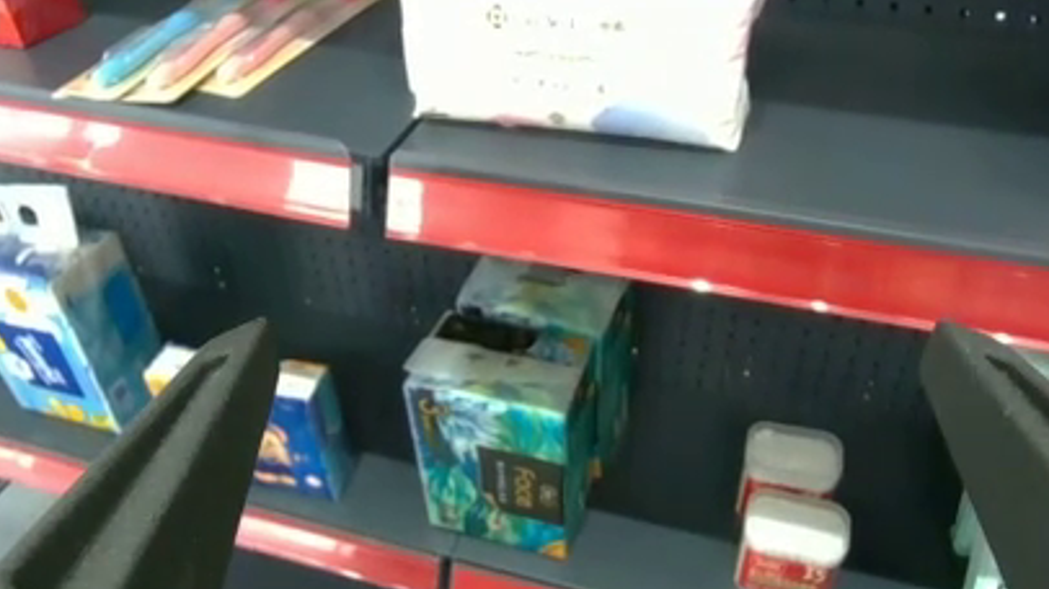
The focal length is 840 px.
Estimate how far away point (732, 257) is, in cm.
43.7
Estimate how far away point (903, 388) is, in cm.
78.9
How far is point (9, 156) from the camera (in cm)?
54.7
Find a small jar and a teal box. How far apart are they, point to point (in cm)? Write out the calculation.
Small jar: pixel (797, 528), depth ≈ 67.5 cm
Teal box: pixel (52, 303), depth ≈ 71.7 cm
Difference across the image ≈ 65.3 cm
Depth difference = 71.7 − 67.5 = 4.2 cm
Distance = √(difference across the image² + depth difference²) = √(65.3² + 4.2²) = 65.4 cm
